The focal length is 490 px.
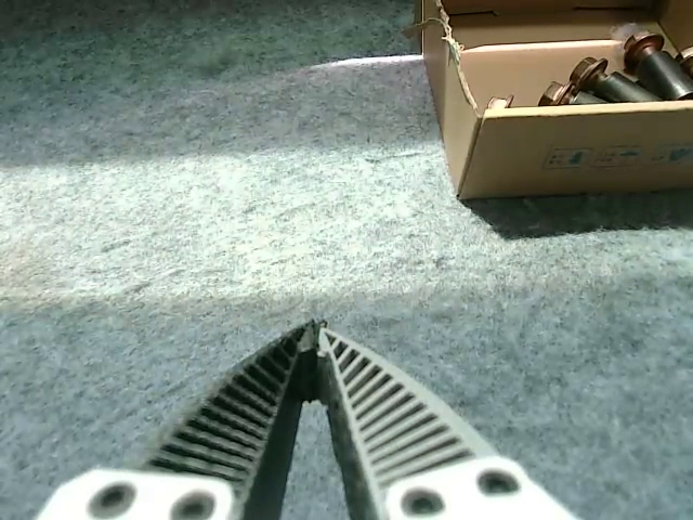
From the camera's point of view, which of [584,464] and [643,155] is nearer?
[584,464]

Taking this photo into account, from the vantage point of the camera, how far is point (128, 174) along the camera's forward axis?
0.24 meters

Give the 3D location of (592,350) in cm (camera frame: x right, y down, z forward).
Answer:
(9.4, 3.5, 18.8)

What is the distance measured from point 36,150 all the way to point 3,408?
138mm

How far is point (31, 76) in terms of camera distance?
28.7cm

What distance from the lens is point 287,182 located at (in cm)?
23.7

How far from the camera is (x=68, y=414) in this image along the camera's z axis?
0.18 meters

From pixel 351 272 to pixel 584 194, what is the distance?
0.12 metres

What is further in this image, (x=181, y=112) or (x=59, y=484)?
(x=181, y=112)

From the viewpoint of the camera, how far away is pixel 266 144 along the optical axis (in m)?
0.25

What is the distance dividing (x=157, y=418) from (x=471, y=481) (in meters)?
0.14

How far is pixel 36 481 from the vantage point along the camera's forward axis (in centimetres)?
16.6

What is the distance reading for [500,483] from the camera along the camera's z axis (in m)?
0.08

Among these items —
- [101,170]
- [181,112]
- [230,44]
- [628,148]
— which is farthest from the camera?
[230,44]

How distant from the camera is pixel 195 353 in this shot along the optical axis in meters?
0.19

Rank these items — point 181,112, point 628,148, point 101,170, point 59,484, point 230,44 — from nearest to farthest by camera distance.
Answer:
point 59,484 → point 628,148 → point 101,170 → point 181,112 → point 230,44

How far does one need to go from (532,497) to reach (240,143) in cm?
21.9

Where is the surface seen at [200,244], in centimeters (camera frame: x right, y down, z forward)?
(-6.5, -0.7, 21.9)

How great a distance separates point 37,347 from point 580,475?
8.12 inches

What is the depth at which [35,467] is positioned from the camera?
169 millimetres

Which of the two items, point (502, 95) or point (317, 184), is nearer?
point (317, 184)

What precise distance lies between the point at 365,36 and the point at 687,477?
0.27 m

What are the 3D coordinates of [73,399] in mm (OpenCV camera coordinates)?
(-101, 52, 182)
